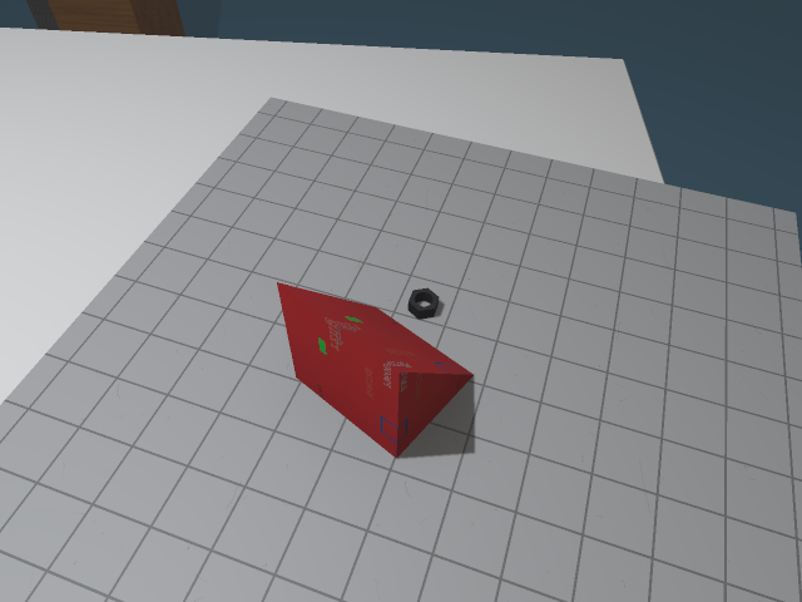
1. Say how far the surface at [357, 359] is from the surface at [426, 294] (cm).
10.9 cm
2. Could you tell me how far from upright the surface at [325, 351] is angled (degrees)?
0 deg
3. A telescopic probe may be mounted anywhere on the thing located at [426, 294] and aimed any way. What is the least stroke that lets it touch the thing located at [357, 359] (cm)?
0.9 cm
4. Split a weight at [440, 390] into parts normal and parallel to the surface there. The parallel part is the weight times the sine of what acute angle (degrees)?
90 deg
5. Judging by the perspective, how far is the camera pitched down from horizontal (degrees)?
50 deg
